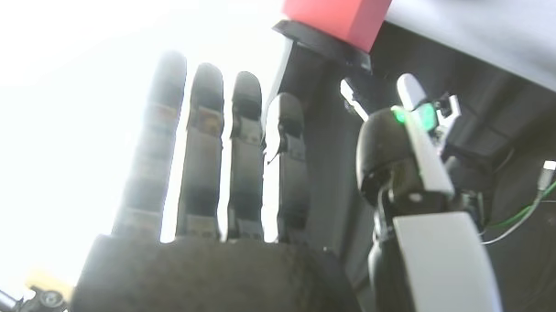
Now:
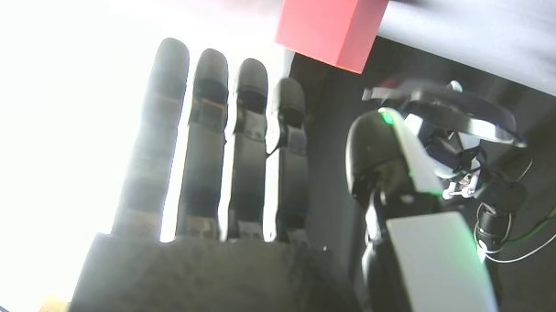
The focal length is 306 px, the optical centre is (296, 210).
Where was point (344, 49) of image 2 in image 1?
[355, 24]
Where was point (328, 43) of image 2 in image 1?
[338, 16]
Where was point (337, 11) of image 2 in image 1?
out of view
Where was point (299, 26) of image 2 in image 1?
out of view
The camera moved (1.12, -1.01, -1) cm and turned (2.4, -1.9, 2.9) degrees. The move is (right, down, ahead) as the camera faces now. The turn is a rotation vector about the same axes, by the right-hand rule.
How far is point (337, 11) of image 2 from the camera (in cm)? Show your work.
In image 1: out of view, so can't triangulate
Depth ≈ 35.8 cm
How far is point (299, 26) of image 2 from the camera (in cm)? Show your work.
In image 1: out of view, so can't triangulate
Depth ≈ 39.2 cm
